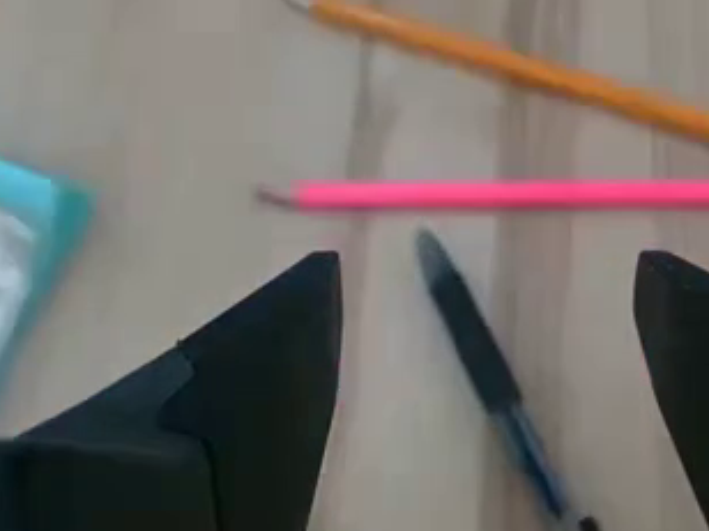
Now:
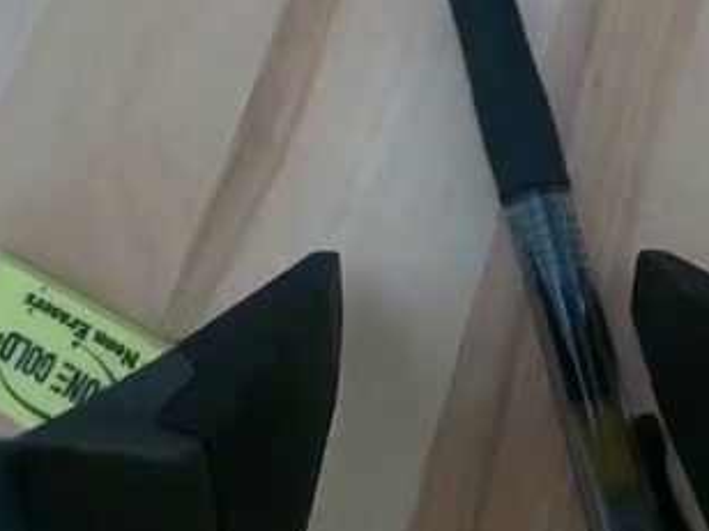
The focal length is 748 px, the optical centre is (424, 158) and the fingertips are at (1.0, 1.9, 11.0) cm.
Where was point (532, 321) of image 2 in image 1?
[520, 489]
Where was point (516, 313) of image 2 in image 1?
[505, 492]
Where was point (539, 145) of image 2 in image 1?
[498, 373]
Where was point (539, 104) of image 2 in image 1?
[492, 347]
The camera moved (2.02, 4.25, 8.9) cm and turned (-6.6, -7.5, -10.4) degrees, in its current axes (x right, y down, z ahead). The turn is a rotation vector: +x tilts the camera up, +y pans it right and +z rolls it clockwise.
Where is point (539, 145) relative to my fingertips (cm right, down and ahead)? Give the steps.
Match in image 1: (498, 373)
Lens distortion: small
Corrected for the turn = (498, 373) rotated by (6.6, 7.5, 10.4) degrees = (563, 304)
Disparity in y = 304 − 145 = 159 px
Pixels from centre = 304 − 158 = 146 px
Depth = (focal length × move down − pixels from centre × move ahead) ÷ disparity = (748 × 4.25 − 146 × 8.9) ÷ 159 = (3179 − 1299.4) ÷ 159 = 1879.6 ÷ 159 = 11.8 cm
Right of the camera = (x − centre x) × depth ÷ focal length = (539 − 424) × 11.8 ÷ 748 = 1.8 cm
Down from the camera = (y − centre y) × depth ÷ focal length = (145 − 158) × 11.8 ÷ 748 = -0.2 cm
Offset = (right, down, depth) − fingertips = (1.8, -0.2, 11.8) − (1.0, 1.9, 11.0) = (0.8, -2.1, 0.8) cm
Would the fingertips close on that exact spot? no
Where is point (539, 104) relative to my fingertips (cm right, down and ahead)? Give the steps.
Match in image 1: (492, 347)
Lens distortion: small
Corrected for the turn = (492, 347) rotated by (6.6, 7.5, 10.4) degrees = (562, 278)
Disparity in y = 278 − 104 = 174 px
Pixels from centre = 278 − 158 = 120 px
Depth = (focal length × move down − pixels from centre × move ahead) ÷ disparity = (748 × 4.25 − 120 × 8.9) ÷ 174 = (3179 − 1068) ÷ 174 = 2111 ÷ 174 = 12.1 cm
Right of the camera = (x − centre x) × depth ÷ focal length = (539 − 424) × 12.1 ÷ 748 = 1.9 cm
Down from the camera = (y − centre y) × depth ÷ focal length = (104 − 158) × 12.1 ÷ 748 = -0.9 cm
Offset = (right, down, depth) − fingertips = (1.9, -0.9, 12.1) − (1.0, 1.9, 11.0) = (0.9, -2.8, 1.1) cm
Would the fingertips close on that exact spot? no
